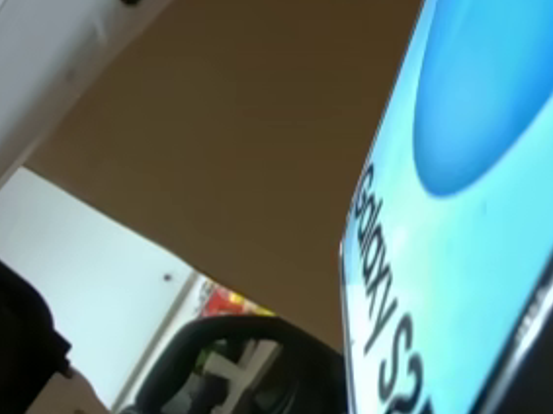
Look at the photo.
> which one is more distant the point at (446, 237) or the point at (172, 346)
The point at (172, 346)
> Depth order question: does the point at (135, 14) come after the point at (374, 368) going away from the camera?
Yes
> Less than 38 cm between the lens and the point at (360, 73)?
No
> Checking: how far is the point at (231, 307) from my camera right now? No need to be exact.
Roughly 232 cm
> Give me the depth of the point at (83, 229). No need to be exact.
Roughly 261 cm
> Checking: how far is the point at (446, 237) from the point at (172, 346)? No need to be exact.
Roughly 151 cm
